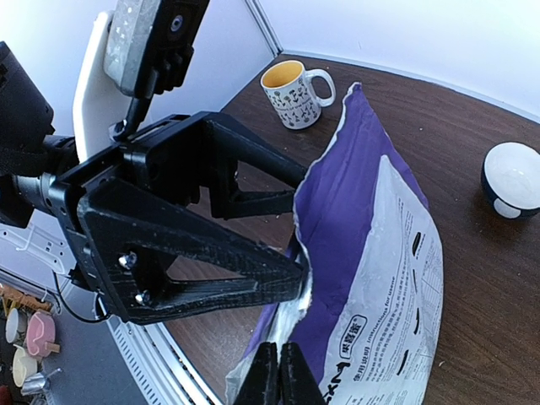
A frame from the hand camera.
Give the horizontal offset in the image from the fingertips to the small bowl at pixel (510, 168). 0.352 metres to the right
Report the distance the small bowl at pixel (510, 168) lies ahead of the fingertips along the gripper's heading. around 0.256 metres
